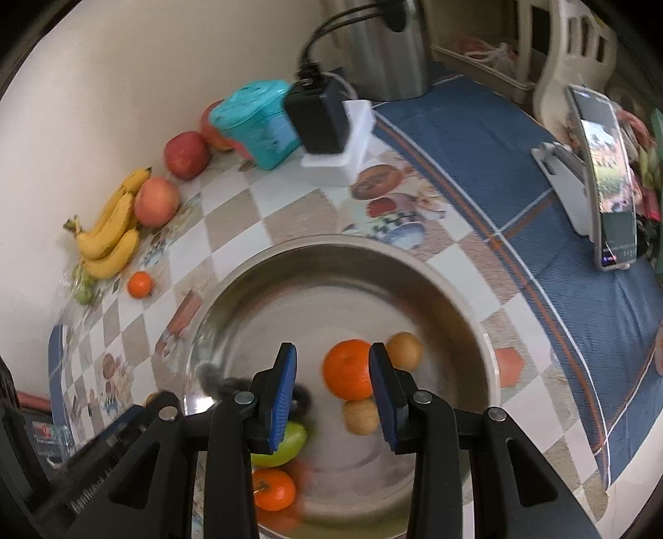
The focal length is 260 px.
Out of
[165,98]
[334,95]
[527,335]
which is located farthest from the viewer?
[165,98]

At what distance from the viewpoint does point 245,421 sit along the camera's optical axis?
0.068 metres

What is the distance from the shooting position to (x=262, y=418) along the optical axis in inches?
2.69

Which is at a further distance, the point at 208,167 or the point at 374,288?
the point at 208,167

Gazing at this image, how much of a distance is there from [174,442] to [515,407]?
19.7 centimetres

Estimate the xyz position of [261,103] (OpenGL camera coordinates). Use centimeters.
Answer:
(-6.7, 17.8, -19.7)

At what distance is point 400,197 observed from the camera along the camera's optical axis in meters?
0.211

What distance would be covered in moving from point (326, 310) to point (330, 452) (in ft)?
0.365

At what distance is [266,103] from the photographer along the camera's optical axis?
19.9 cm

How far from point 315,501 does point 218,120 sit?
36.5 cm

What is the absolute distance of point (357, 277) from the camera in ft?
0.614

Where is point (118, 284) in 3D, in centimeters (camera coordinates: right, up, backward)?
(-34.3, 0.1, -30.6)

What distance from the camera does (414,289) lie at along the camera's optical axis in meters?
0.162

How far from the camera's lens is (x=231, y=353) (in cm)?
20.4

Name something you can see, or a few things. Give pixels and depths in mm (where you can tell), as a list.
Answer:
- black power adapter (323, 120): 172 mm
- green fruit (290, 444): 143 mm
- steel bowl (332, 243): 178 mm
- stand (567, 192)
- metal kettle (390, 50)

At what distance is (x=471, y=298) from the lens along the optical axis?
0.546 ft

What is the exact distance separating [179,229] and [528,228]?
390 mm

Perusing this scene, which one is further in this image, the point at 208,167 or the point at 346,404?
the point at 208,167
